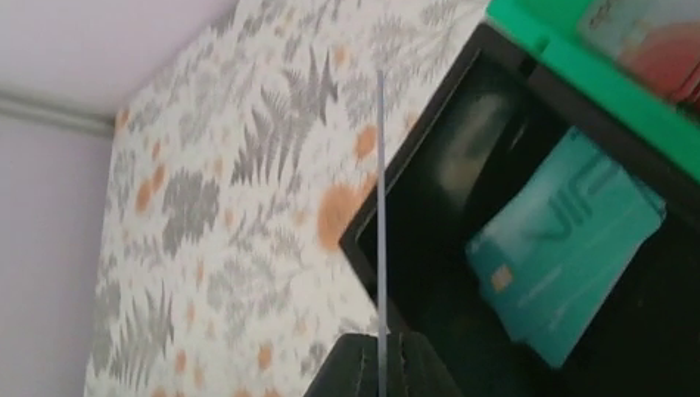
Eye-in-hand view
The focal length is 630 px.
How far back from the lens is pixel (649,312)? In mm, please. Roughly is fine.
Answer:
I'd estimate 249 mm.
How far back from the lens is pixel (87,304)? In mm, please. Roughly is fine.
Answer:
I'd estimate 817 mm.
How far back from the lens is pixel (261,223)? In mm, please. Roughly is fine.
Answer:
I'd estimate 507 mm.
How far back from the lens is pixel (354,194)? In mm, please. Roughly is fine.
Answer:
I'd estimate 420 mm.
